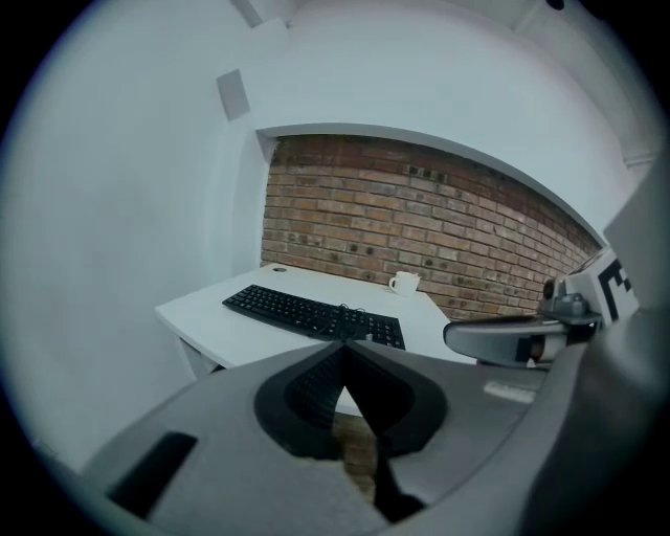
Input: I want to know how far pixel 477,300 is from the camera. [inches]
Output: Around 26.7 inches.
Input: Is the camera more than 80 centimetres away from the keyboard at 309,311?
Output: No.
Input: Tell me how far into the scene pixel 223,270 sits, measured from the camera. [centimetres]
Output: Around 65.6 centimetres.
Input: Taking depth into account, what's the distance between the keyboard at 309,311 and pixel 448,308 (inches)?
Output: Around 28.7 inches.
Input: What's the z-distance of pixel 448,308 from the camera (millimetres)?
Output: Around 714 millimetres.
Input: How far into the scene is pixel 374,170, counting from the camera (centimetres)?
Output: Around 65.5 centimetres.
